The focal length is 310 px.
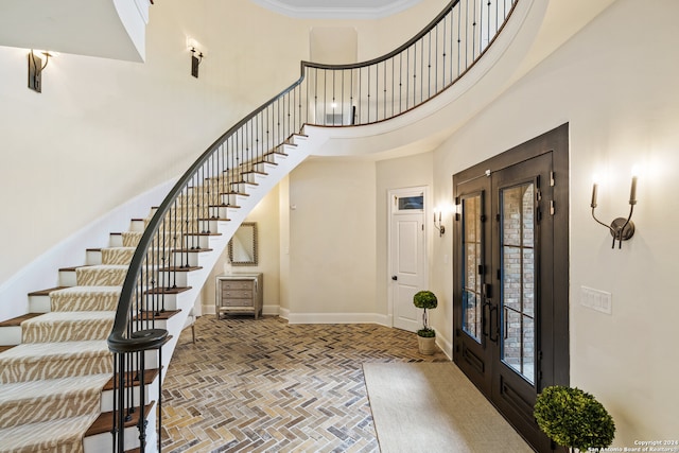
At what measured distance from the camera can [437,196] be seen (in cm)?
455

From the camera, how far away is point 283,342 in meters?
4.80

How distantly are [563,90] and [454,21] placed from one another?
3.93m

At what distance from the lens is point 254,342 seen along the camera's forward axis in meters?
4.81

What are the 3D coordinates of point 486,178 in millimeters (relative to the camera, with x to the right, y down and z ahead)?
(1487, -483, 3125)

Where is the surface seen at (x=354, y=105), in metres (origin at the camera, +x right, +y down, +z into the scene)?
(0.32, -2.50, 6.39)

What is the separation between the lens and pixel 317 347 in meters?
4.56

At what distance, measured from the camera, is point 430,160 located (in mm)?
4883

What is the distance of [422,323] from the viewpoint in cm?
505

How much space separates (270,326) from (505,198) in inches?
175

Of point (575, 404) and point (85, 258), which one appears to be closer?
point (575, 404)

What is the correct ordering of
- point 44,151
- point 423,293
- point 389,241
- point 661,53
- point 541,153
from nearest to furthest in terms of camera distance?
1. point 661,53
2. point 541,153
3. point 44,151
4. point 423,293
5. point 389,241

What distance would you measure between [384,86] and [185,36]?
3359 millimetres

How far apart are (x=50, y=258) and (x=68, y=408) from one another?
66.5 inches

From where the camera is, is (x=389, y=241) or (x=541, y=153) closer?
(x=541, y=153)

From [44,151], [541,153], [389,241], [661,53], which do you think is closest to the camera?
[661,53]

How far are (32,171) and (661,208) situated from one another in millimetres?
4445

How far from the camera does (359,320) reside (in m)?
5.71

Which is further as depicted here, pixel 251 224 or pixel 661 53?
pixel 251 224

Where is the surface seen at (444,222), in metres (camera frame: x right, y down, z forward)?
(1.46, -0.06, 4.33)

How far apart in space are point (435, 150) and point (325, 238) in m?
2.44

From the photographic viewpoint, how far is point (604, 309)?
5.83 feet

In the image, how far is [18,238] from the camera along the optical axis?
2.65 metres
